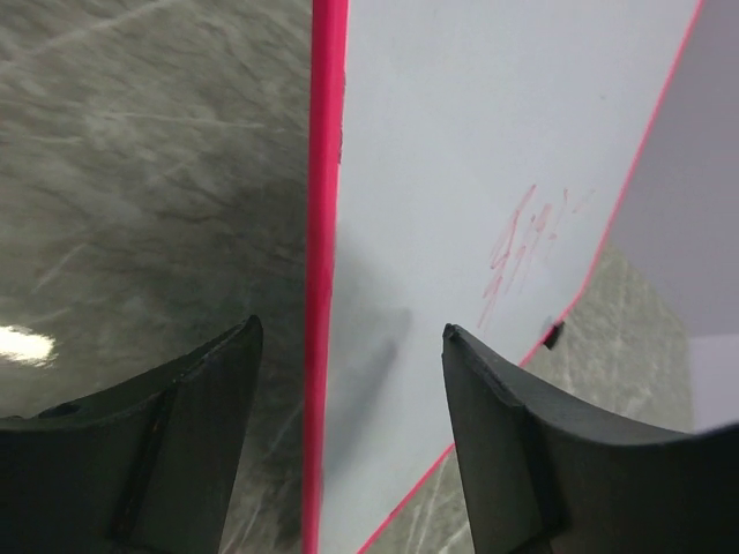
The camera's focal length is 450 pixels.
- camera range to the point at (x=101, y=204): 21.3 cm
- the point at (x=699, y=224) range from camera: 60.8 cm
- the point at (x=236, y=206) z-depth: 26.2 cm
- line length the point at (x=349, y=89) to the point at (x=97, y=374): 17.7 cm
- the point at (x=97, y=374) depth from viewpoint: 20.0 cm
